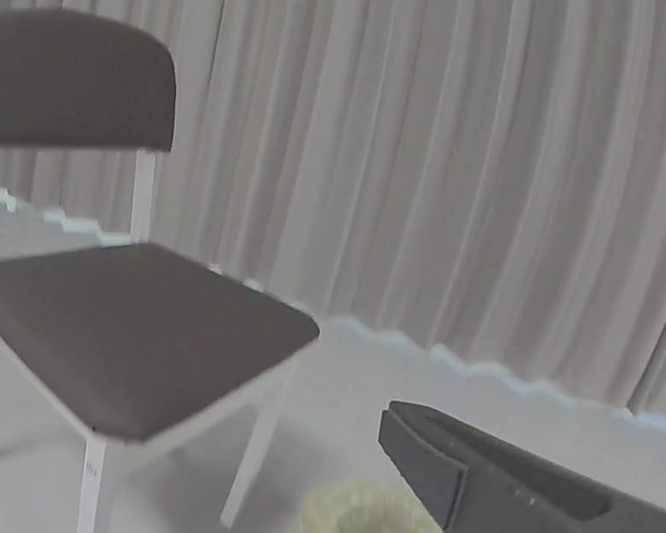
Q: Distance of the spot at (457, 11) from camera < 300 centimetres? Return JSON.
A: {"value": true}
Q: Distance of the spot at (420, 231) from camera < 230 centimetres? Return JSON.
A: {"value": true}
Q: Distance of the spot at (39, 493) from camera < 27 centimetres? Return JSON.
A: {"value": false}
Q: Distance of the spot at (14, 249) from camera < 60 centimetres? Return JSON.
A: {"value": false}
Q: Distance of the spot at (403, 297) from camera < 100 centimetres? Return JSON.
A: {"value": false}
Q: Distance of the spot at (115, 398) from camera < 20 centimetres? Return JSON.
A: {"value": false}
